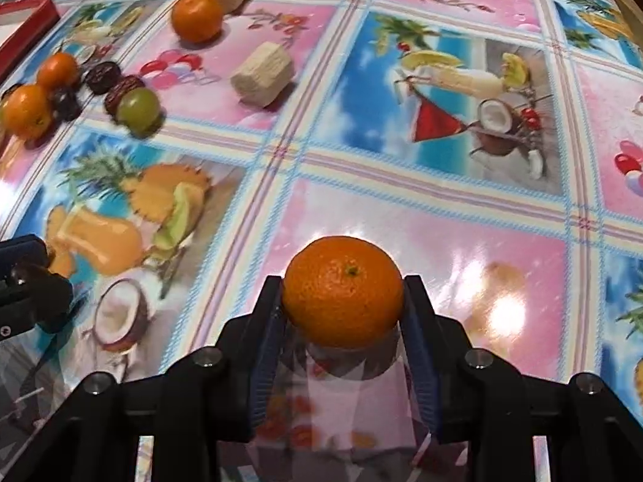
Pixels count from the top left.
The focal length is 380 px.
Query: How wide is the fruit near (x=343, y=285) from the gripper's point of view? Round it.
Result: 3 cm
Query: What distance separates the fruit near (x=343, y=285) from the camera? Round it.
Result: 10 cm
